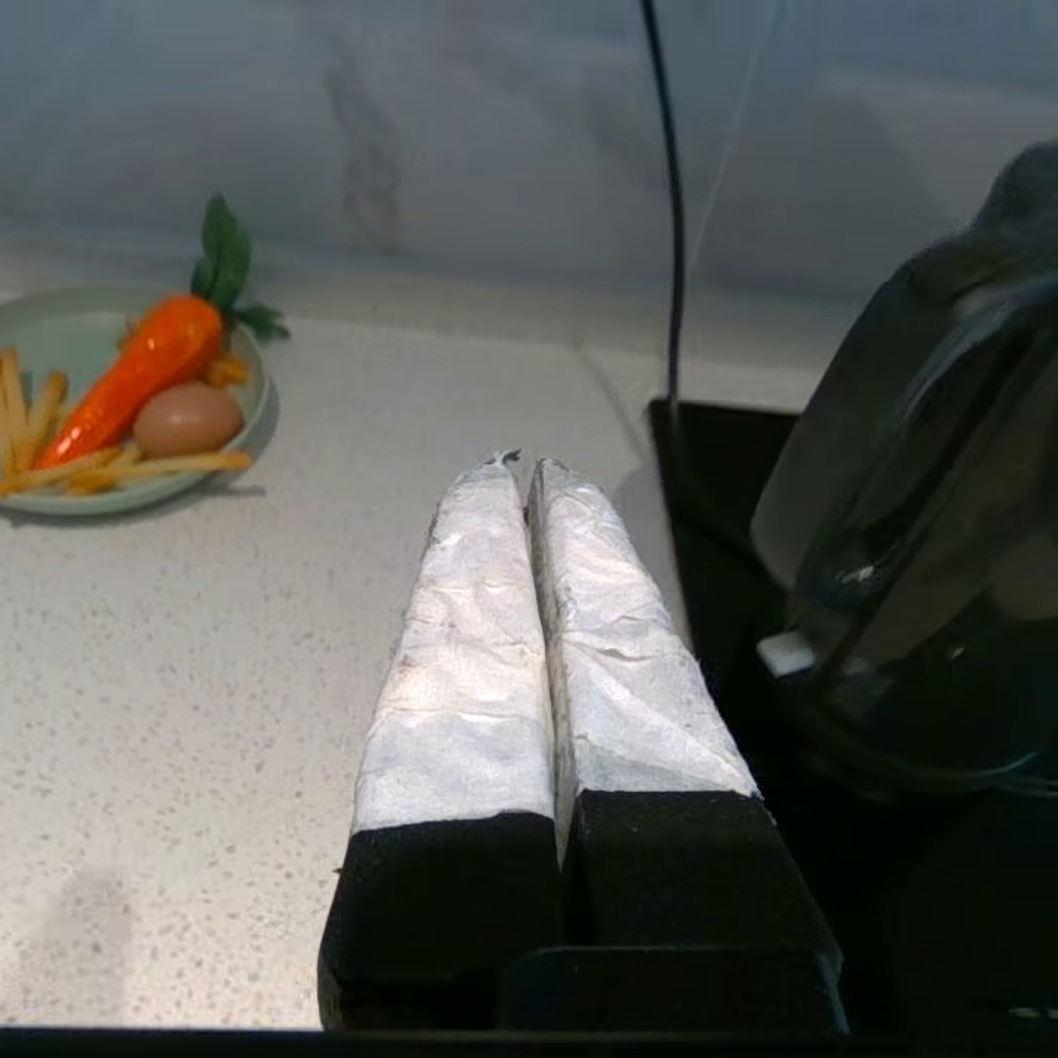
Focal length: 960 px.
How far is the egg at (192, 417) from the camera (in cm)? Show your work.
Physical size ~ 5.6 cm
Endpoints: (134, 425), (241, 412)
Apparent size = sqrt((241 - 134)**2 + (425 - 412)**2) = 108 px
Distance from the camera = focal length * physical size / apparent size = 960 * 5.6 / 108 = 49.8 cm
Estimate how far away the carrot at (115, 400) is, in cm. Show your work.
Physical size ~ 13.4 cm
Endpoints: (50, 466), (211, 305)
Apparent size = sqrt((211 - 50)**2 + (466 - 305)**2) = 228 px
Distance from the camera = focal length * physical size / apparent size = 960 * 13.4 / 228 = 56.4 cm
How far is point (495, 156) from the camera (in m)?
0.58
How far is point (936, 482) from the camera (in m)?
0.34
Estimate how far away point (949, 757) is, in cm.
41.7
